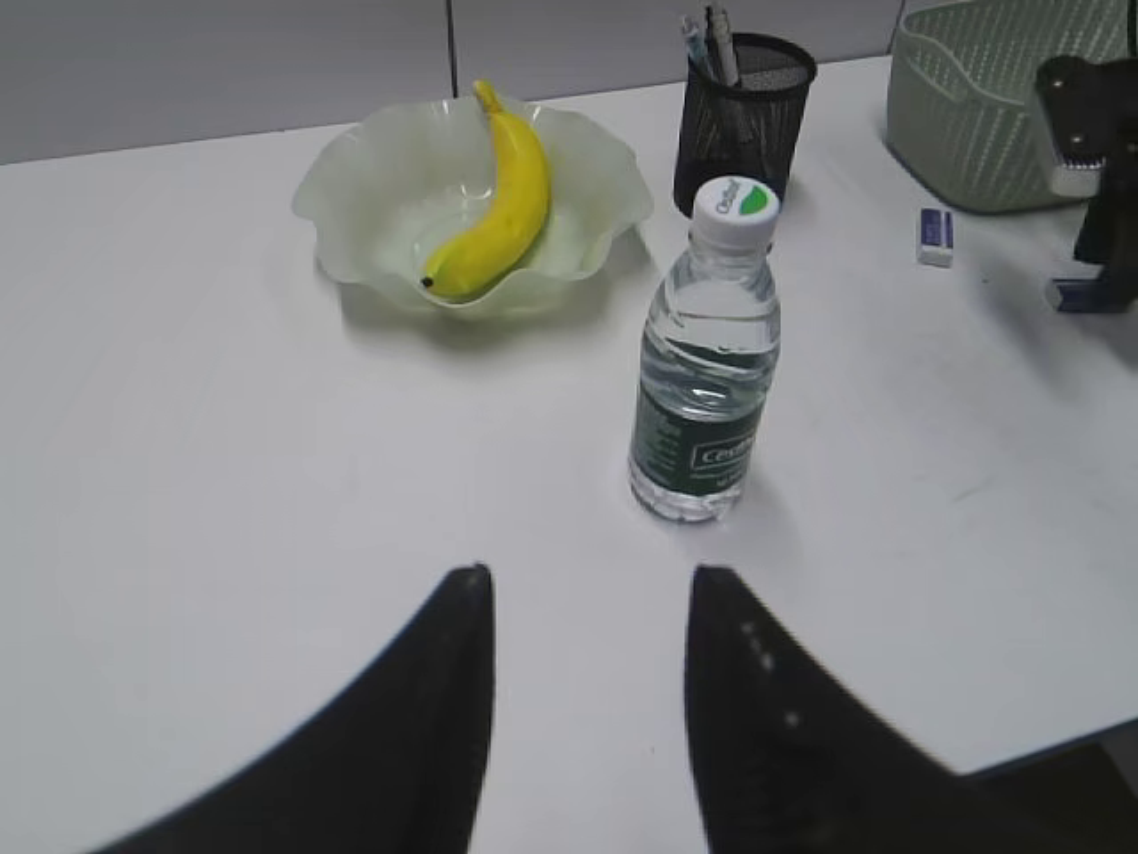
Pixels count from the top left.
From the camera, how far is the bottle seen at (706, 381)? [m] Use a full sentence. The estimated depth of the bottle seen at (706, 381) from the camera is 0.363m.
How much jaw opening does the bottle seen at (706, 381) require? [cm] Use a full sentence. The real-world width of the bottle seen at (706, 381) is close to 5.6cm.
